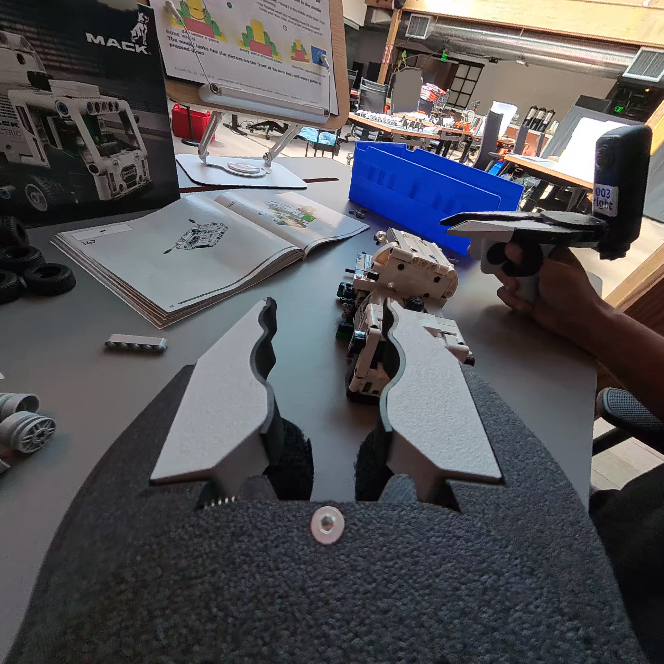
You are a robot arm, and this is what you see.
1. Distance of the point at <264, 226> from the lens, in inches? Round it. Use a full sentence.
Along the camera's viewing axis, the point at <264, 226> is 15 in out.
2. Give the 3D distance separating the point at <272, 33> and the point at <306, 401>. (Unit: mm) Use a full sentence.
The real-world distance between the point at <272, 33> and the point at <306, 401> is approximately 551 mm.
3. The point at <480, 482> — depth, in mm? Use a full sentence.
Along the camera's viewing axis, the point at <480, 482> is 61 mm out.
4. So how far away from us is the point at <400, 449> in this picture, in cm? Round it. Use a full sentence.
The point at <400, 449> has a depth from the camera of 7 cm.
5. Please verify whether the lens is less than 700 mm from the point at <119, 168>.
Yes
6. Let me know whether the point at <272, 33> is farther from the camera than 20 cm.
Yes
